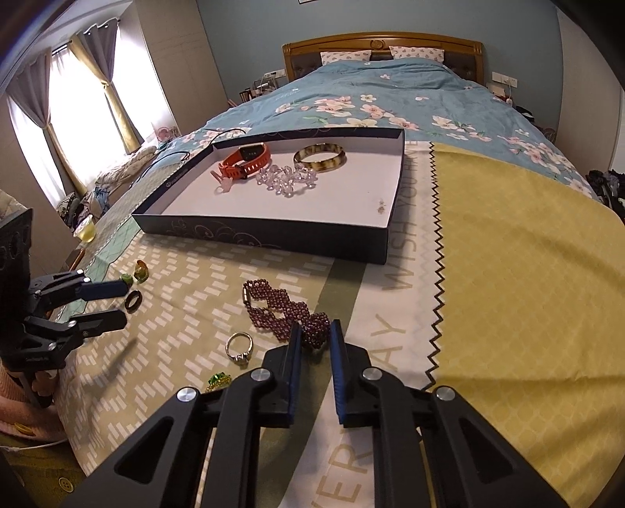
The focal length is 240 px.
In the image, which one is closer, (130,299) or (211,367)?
(211,367)

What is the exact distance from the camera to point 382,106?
0.652 m

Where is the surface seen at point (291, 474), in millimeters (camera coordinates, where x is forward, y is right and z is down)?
(84, -11, 98)

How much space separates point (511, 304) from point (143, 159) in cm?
252.7

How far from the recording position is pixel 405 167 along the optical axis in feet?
0.748

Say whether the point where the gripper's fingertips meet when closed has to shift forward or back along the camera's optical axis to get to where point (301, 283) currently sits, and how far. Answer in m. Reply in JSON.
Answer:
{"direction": "forward", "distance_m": 0.029}

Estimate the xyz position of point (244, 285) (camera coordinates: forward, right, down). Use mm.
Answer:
(165, -49, 11)

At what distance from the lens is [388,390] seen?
70 millimetres

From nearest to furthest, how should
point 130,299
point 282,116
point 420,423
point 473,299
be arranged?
point 420,423 → point 473,299 → point 130,299 → point 282,116

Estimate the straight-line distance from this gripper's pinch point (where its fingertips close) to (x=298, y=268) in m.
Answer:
0.055

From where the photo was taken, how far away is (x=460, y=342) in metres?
0.110

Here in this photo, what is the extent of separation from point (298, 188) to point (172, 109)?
2531 mm

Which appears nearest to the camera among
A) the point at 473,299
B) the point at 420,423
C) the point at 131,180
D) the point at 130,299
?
the point at 420,423

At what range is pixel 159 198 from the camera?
269 millimetres

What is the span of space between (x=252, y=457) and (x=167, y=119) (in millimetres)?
2802

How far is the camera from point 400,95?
76.7cm

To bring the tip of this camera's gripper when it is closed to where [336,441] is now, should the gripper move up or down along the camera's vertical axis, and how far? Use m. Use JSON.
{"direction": "down", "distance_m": 0.044}

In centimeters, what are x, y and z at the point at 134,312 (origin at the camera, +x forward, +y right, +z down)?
(17.1, -16.2, 3.7)

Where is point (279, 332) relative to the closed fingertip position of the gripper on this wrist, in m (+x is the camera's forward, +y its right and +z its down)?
(0.006, -0.021, 0.000)

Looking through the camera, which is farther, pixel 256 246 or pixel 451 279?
pixel 256 246

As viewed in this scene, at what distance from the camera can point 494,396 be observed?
0.274 feet

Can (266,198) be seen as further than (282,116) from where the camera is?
No

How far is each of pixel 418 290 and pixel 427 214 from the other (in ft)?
0.250

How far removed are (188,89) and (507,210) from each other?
286.2 centimetres

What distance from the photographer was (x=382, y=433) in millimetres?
54

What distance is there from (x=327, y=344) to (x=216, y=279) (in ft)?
0.334

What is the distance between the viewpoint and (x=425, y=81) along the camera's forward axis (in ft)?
3.376
